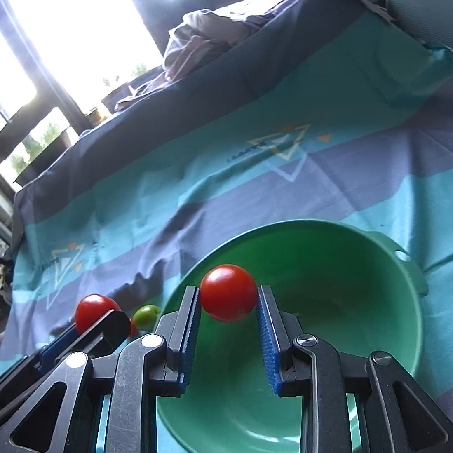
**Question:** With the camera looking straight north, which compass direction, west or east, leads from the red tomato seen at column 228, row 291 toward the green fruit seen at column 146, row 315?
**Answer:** west

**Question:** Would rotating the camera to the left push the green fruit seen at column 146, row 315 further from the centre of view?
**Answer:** no

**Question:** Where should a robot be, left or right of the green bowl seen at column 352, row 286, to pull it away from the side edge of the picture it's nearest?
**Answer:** left

